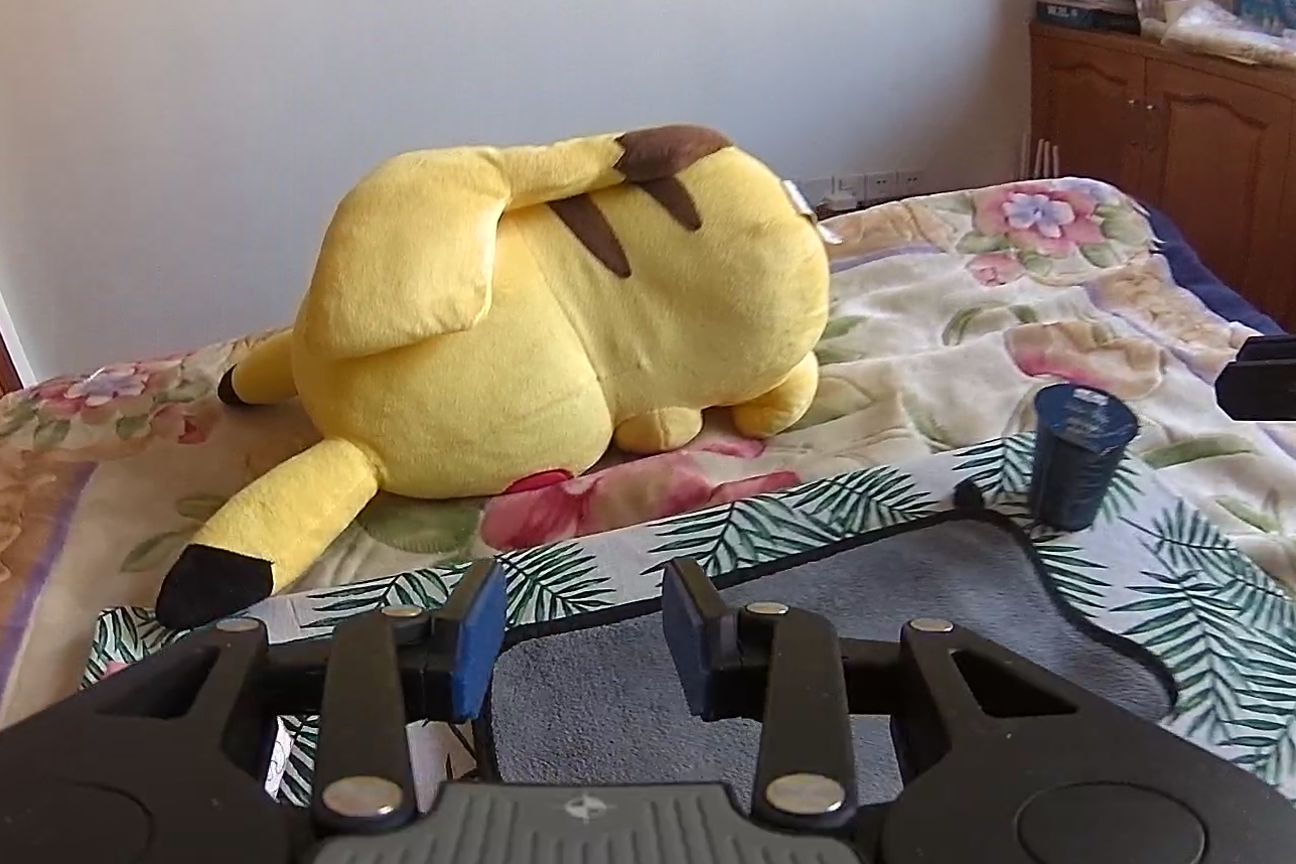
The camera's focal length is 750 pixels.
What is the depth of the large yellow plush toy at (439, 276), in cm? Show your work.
Physical span ≈ 23.0 cm
Opposite edges: (400, 156), (509, 486)
Span in the image = √((509 - 400)² + (486 - 156)²) = 348 px
Depth = focal length · physical span / span in the image = 750 · 23.0 / 348 = 49.6 cm
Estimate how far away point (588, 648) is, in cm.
34.8
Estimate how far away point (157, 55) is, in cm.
118.6
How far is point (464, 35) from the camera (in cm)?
129.9
